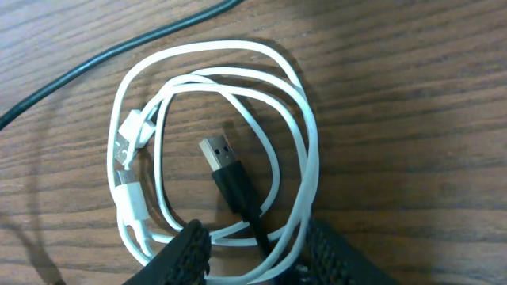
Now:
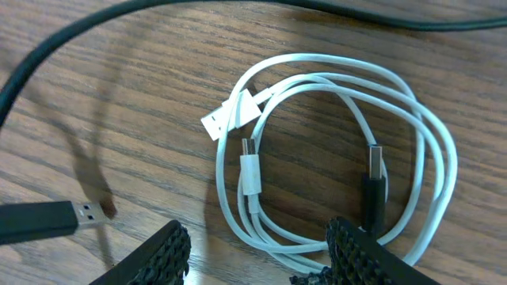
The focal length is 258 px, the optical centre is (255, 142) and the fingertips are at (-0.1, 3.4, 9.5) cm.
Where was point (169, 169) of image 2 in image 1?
[85, 227]
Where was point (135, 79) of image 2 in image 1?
[44, 165]
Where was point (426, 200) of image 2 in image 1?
[295, 164]
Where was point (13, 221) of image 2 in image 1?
out of view
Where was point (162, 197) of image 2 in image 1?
[87, 255]
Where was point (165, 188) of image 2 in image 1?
[87, 246]
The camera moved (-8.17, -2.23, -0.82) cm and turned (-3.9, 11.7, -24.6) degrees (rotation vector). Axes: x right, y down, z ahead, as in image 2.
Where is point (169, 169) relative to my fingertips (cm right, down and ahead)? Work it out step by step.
Match in image 1: (85, 227)
Lens distortion: small
Corrected for the turn = (85, 227) rotated by (3.9, -11.7, 24.6) degrees = (-21, 118)
Disparity in x = -21 − 169 = -190 px
Pixels from centre = -21 − 255 = -276 px
Depth = (focal length × move right − pixels from centre × move ahead) ÷ disparity = (258 × (-8.17) − (-276) × (-0.82)) ÷ (-190) = (-2107.86 − 226.32) ÷ (-190) = -2334.18 ÷ (-190) = 12.3 cm
Right of the camera = (x − centre x) × depth ÷ focal length = (169 − 255) × 12.3 ÷ 258 = -4.1 cm
Down from the camera = (y − centre y) × depth ÷ focal length = (169 − 142) × 12.3 ÷ 258 = 1.3 cm
From the fingertips = (right, down, depth) − fingertips = (-4.1, 1.3, 12.3) − (-0.1, 3.4, 9.5) = (-4.0, -2.1, 2.8) cm
Would the fingertips close on that exact spot? no
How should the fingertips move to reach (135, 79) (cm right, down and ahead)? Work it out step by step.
Match in image 1: (44, 165)
Lens distortion: small
Corrected for the turn = (44, 165) rotated by (3.9, -11.7, 24.6) degrees = (-48, 27)
Disparity in x = -48 − 135 = -183 px
Pixels from centre = -48 − 255 = -303 px
Depth = (focal length × move right − pixels from centre × move ahead) ÷ disparity = (258 × (-8.17) − (-303) × (-0.82)) ÷ (-183) = (-2107.86 − 248.46) ÷ (-183) = -2356.32 ÷ (-183) = 12.9 cm
Right of the camera = (x − centre x) × depth ÷ focal length = (135 − 255) × 12.9 ÷ 258 = -6.0 cm
Down from the camera = (y − centre y) × depth ÷ focal length = (79 − 142) × 12.9 ÷ 258 = -3.2 cm
From the fingertips = (right, down, depth) − fingertips = (-6.0, -3.2, 12.9) − (-0.1, 3.4, 9.5) = (-5.9, -6.6, 3.4) cm
Would the fingertips close on that exact spot? no
